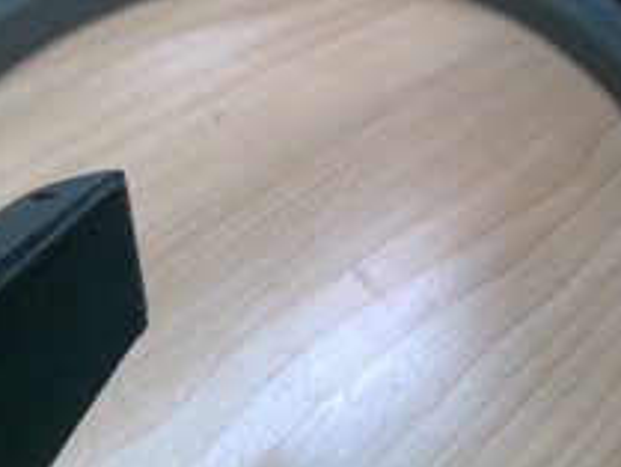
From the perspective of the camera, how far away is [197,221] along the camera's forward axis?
19.1cm

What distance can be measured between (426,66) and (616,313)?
10.3 cm

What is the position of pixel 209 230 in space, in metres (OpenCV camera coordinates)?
(-0.027, -0.001, 0.190)

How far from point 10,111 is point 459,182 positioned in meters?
0.141

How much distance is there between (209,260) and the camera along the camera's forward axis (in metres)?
0.185

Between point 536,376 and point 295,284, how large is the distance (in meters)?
0.068

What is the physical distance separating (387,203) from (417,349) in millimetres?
45

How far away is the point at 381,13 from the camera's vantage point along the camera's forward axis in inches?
9.01

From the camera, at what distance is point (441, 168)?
7.64 inches

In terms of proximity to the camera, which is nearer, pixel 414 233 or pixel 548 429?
pixel 548 429

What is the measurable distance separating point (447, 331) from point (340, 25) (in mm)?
118

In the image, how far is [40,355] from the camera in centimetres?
7.4

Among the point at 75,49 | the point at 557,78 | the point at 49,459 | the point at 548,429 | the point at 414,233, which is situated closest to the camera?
the point at 49,459

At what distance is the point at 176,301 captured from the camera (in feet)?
0.588

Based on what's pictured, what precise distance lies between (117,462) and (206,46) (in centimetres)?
13.4

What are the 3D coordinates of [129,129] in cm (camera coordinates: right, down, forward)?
(-5.5, -3.2, 21.0)

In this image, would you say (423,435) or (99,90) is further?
(99,90)

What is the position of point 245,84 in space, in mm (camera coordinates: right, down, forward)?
(-21, -49, 216)

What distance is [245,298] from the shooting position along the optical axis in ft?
0.585

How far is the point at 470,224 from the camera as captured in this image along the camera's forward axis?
0.602 ft

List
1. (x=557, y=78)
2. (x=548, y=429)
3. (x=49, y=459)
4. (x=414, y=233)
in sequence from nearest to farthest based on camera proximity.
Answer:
(x=49, y=459), (x=548, y=429), (x=414, y=233), (x=557, y=78)

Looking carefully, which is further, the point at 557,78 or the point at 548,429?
the point at 557,78

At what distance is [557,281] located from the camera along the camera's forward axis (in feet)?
0.566
